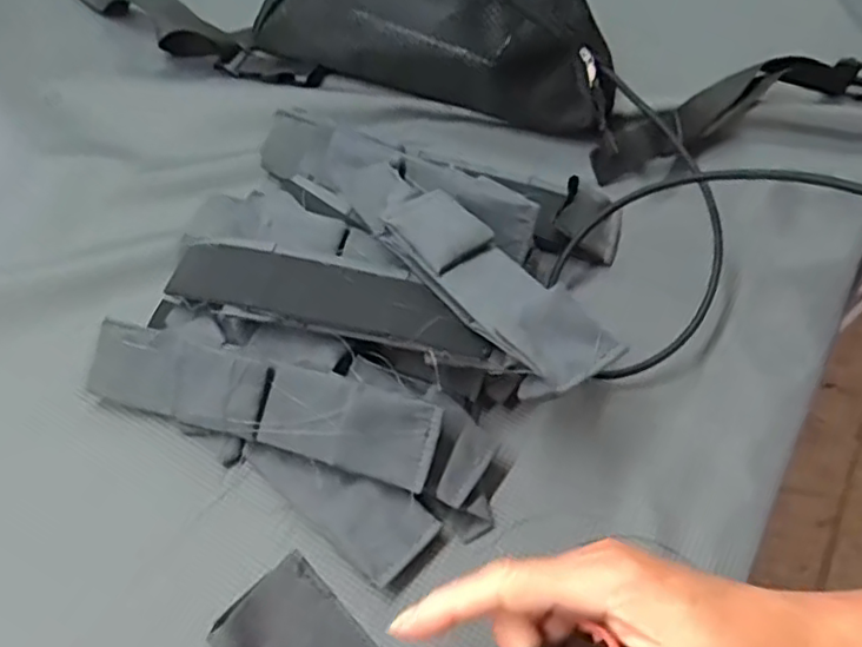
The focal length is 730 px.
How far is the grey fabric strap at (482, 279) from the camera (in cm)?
40.8
